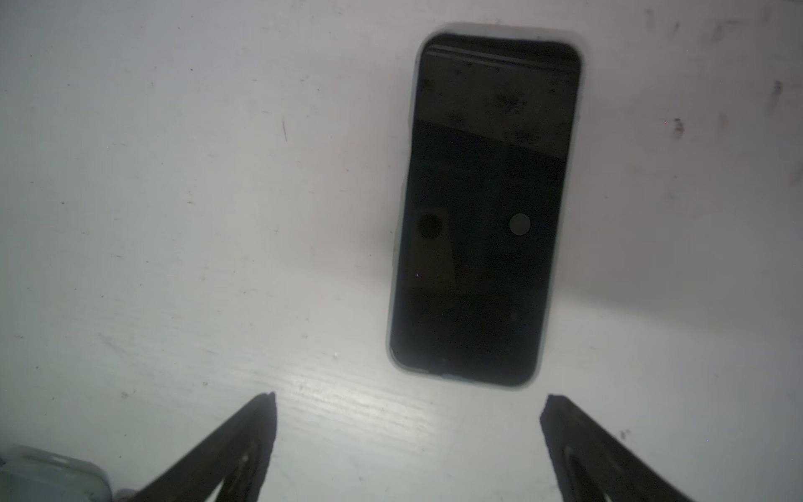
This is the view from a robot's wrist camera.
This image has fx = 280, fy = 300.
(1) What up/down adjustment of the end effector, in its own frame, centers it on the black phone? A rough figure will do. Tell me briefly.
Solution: About 4 cm up.
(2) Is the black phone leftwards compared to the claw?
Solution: no
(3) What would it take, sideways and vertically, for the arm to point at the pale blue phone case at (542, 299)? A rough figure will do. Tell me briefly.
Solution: Move 7 cm to the right and 1 cm up.
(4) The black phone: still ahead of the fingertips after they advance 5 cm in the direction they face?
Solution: yes
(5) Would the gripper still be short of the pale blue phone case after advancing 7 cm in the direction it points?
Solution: no
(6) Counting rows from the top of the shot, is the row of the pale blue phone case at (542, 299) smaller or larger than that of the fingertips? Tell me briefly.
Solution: The row number is smaller for the pale blue phone case at (542, 299).
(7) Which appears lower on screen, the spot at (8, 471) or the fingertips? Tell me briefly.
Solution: The spot at (8, 471) is lower in the photo.
